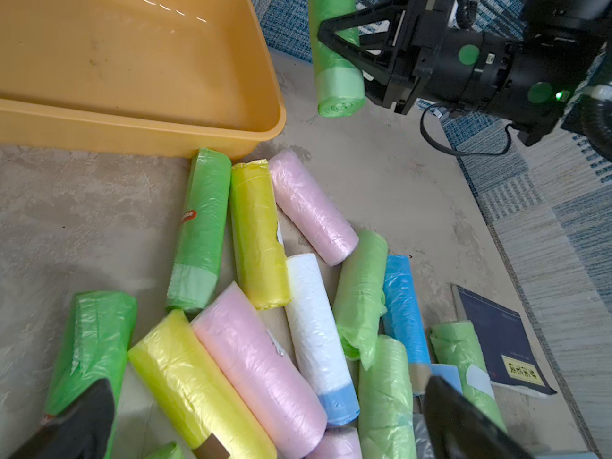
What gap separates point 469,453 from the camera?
84 mm

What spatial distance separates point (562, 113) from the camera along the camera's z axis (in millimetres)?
265

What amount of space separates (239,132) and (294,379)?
211 mm

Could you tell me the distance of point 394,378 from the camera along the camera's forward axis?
0.329 metres

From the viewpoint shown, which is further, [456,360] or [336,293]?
[456,360]

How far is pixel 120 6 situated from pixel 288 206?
29.4 cm

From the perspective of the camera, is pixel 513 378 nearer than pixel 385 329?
No

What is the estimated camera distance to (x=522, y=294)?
73.0 cm

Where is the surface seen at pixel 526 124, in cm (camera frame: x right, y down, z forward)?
(18.3, -8.4, 28.5)

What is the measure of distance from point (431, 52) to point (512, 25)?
56.6 centimetres

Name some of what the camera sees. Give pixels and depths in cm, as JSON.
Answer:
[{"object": "held roll", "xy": [330, 9], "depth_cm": 28.4}, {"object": "pink roll", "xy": [254, 366], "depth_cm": 24.7}, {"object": "yellow roll", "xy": [196, 392], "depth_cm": 21.7}, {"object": "box", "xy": [53, 48], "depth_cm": 27.4}]

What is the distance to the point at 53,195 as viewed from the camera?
23.1 cm

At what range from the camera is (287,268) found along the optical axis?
30.7 cm

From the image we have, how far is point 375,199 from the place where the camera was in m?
0.500

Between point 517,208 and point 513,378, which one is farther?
point 517,208

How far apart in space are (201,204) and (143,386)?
142 mm

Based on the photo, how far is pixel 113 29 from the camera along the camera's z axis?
1.048ft

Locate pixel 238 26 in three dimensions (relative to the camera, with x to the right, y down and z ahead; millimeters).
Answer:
(-89, -248, 391)
